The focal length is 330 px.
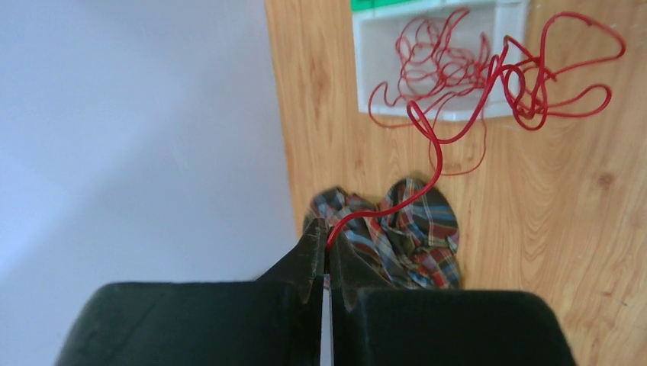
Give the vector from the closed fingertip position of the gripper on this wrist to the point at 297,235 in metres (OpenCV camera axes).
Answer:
(-0.083, 0.109, 0.712)

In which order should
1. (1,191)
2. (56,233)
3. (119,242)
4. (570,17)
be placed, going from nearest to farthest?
1. (570,17)
2. (1,191)
3. (56,233)
4. (119,242)

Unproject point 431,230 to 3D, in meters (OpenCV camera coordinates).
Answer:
(0.152, 0.066, 0.490)

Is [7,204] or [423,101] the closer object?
[423,101]

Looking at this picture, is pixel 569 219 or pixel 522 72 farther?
pixel 569 219

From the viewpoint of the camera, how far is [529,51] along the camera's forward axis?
13.30 inches

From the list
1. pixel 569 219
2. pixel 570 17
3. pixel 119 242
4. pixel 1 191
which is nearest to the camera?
pixel 570 17

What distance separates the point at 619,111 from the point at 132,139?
657 millimetres

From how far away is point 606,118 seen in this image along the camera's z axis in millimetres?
309

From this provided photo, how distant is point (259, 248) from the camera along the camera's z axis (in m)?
0.795

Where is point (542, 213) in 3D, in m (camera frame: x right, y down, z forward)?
(0.249, 0.032, 0.381)

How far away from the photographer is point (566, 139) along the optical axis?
33.9 cm

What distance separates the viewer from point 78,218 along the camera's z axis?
536mm

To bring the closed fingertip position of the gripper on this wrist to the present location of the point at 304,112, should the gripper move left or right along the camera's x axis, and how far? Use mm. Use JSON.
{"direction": "left", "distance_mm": 50}

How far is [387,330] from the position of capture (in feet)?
0.104

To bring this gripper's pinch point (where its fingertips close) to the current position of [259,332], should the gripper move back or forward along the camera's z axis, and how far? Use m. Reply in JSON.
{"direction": "back", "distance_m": 0.118}

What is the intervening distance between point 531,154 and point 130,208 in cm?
62.6

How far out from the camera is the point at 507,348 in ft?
0.100

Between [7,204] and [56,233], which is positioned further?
[56,233]

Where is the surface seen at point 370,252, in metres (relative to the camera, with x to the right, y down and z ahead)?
(0.070, 0.112, 0.557)

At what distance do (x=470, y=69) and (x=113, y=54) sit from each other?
0.525 meters

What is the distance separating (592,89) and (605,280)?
0.206m

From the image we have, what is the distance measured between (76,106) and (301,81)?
1.219 feet

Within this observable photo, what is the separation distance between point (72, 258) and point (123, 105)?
0.270 m

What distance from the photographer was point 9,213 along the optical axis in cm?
47.8

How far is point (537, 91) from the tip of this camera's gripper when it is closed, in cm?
31.6

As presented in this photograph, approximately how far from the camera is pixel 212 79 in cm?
62.2
